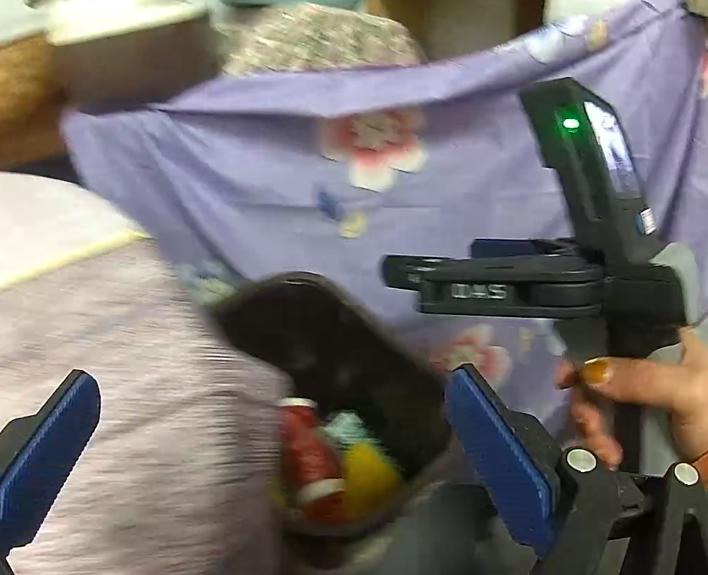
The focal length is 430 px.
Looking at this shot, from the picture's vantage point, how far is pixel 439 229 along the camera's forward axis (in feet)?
1.944

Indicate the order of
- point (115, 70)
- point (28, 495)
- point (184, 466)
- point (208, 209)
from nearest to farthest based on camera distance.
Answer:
point (28, 495)
point (184, 466)
point (115, 70)
point (208, 209)

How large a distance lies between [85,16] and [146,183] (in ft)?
0.879

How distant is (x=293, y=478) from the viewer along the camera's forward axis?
1.739 ft

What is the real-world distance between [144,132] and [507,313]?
1.815 feet

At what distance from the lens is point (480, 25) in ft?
2.862

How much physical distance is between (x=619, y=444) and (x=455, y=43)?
3.507 ft

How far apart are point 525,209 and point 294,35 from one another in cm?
41.5

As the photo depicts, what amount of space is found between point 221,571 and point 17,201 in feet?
1.307

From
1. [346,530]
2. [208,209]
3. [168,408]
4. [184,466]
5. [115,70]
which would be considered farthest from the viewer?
[208,209]

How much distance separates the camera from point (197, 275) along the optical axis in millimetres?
682

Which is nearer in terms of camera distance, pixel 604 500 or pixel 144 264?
pixel 604 500

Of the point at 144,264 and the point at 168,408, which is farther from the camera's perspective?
the point at 144,264

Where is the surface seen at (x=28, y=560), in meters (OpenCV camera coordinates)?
(-0.129, 0.124, 0.117)

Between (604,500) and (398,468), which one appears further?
(398,468)

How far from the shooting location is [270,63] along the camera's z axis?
56.7 centimetres

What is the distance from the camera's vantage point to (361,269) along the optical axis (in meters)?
0.632

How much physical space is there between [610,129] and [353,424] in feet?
1.598

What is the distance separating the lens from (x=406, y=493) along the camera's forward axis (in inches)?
13.01

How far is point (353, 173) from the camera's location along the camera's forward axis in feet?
1.977

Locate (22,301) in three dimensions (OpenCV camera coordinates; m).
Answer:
(-0.225, 0.015, 0.234)

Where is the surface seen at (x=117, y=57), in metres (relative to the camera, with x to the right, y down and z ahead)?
(-0.309, -0.310, 0.457)

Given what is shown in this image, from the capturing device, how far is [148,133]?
53.5cm
